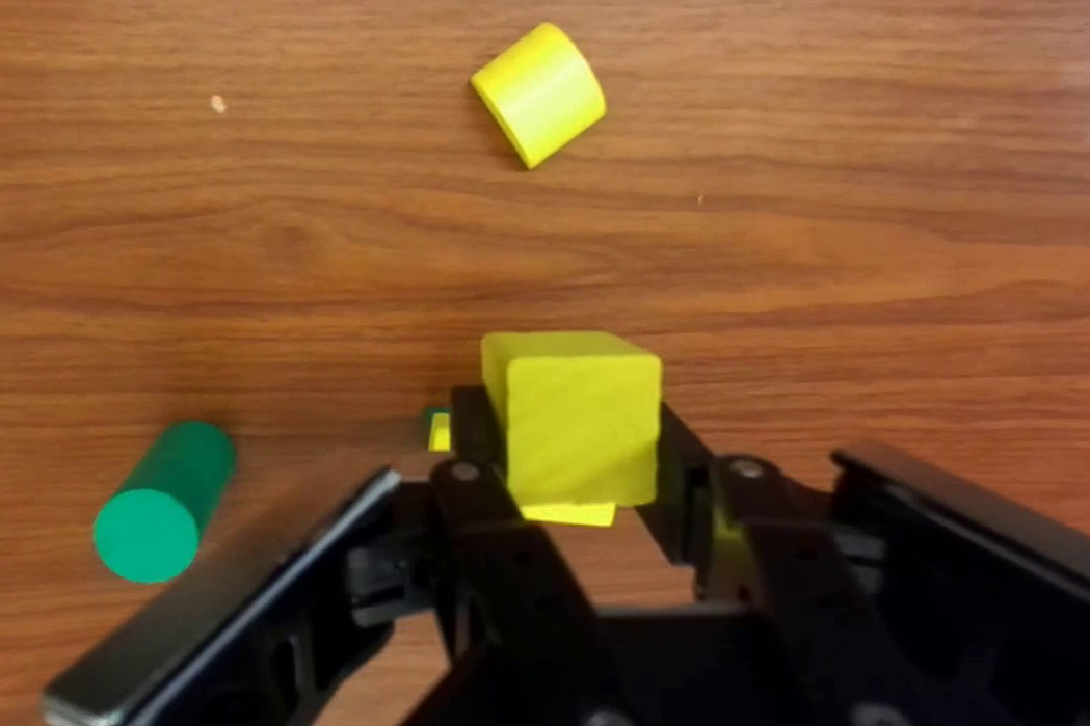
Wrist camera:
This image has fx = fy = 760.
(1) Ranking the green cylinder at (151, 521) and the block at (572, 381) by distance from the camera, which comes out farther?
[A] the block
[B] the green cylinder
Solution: B
